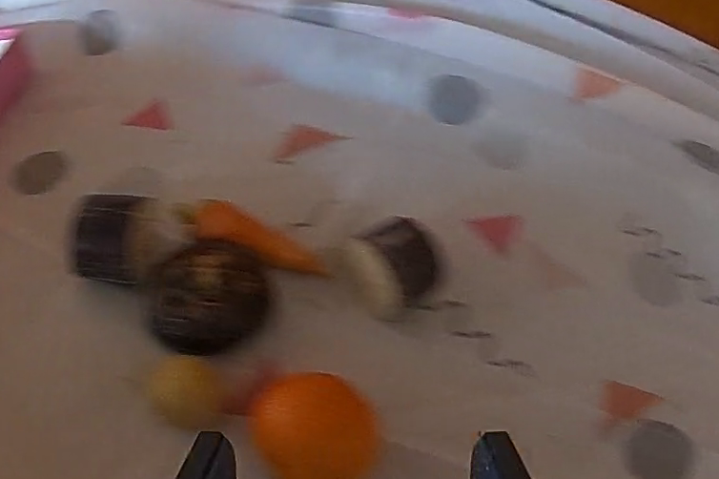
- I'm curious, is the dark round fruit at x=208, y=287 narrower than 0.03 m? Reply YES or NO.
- NO
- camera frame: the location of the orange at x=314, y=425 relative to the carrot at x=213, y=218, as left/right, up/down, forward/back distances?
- right 0.044 m, down 0.068 m, back 0.057 m
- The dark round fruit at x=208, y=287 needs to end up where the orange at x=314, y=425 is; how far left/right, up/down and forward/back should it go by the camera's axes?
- right 0.040 m, down 0.041 m, back 0.034 m
